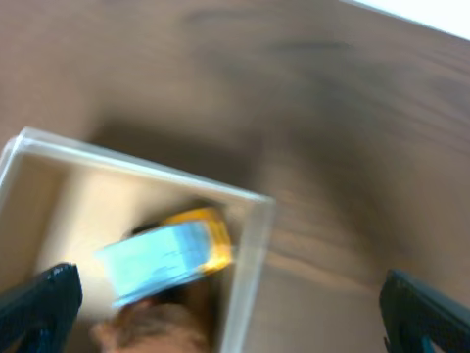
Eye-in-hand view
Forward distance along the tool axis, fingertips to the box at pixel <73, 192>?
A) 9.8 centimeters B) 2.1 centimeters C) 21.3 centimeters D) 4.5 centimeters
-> C
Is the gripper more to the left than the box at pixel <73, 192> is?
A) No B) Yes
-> A
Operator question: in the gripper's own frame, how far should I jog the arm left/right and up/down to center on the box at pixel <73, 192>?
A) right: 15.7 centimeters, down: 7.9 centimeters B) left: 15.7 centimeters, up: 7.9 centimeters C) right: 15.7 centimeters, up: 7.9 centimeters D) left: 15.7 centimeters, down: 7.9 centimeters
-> D
